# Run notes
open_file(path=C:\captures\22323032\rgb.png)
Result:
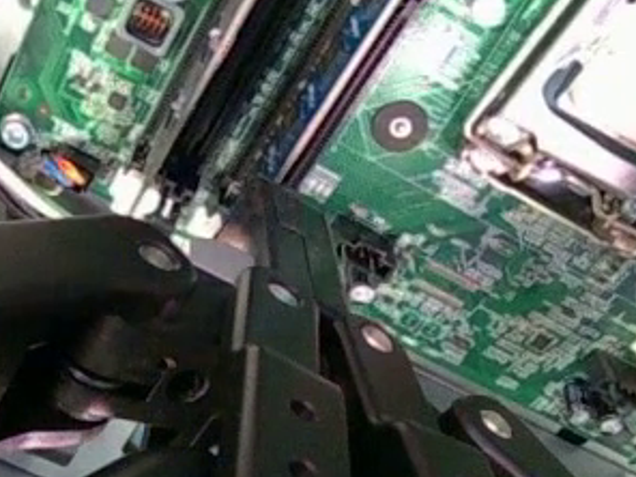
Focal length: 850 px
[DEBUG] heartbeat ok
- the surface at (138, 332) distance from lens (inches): 4.3
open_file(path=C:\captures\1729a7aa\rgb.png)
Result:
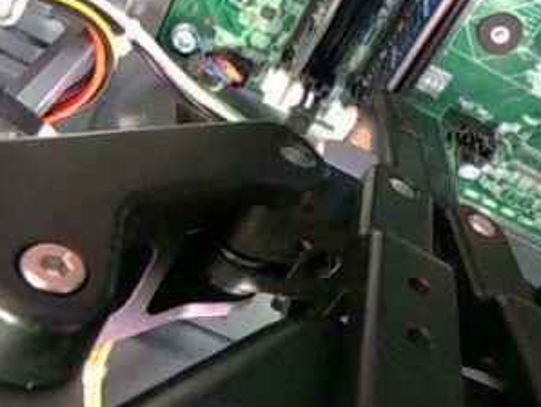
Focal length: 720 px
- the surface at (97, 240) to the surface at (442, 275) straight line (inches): 1.8
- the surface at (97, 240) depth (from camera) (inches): 3.3
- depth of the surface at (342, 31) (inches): 7.4
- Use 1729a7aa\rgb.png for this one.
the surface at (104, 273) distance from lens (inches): 3.2
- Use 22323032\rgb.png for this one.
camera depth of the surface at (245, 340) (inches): 4.3
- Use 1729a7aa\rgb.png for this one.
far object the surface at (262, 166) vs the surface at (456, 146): surface at (456, 146)
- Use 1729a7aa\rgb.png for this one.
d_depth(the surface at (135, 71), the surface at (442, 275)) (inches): 4.8
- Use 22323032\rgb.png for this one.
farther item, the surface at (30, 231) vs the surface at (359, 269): surface at (359, 269)
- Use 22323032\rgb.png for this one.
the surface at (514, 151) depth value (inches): 7.6
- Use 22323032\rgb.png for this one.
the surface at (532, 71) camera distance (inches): 7.2
